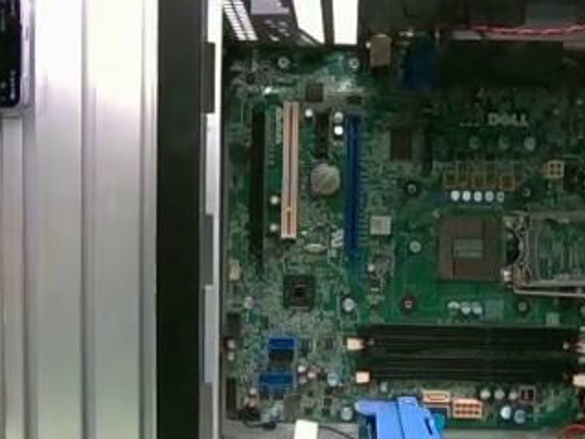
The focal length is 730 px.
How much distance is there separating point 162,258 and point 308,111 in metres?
0.181

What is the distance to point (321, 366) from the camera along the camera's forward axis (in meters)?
0.470

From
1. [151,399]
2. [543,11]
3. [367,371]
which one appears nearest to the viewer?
[543,11]

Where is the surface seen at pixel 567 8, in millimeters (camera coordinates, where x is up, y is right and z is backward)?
(95, 124, -329)

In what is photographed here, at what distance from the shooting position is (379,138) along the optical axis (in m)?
0.476

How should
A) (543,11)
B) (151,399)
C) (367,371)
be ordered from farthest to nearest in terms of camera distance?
1. (151,399)
2. (367,371)
3. (543,11)

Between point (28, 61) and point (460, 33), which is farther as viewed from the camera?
point (28, 61)

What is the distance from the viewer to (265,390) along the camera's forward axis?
47.2cm

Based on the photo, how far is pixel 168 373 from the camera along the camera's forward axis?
32.2cm

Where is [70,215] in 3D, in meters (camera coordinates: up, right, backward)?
(0.001, -0.148, -0.507)

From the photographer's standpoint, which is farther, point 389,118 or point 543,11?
point 389,118

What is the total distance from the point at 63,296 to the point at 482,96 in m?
0.309

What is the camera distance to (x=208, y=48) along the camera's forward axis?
13.06 inches

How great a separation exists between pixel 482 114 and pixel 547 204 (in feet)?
0.235

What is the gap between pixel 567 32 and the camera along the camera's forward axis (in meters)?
0.320

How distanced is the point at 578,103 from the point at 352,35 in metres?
0.151

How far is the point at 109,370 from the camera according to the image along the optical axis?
1.640 ft

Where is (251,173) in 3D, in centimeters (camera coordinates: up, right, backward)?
(2.8, -2.6, -47.8)

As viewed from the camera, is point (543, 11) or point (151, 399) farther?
point (151, 399)

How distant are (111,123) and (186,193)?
204 mm

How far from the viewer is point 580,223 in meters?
0.459

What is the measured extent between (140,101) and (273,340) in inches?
7.20

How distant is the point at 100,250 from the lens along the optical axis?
19.85 inches
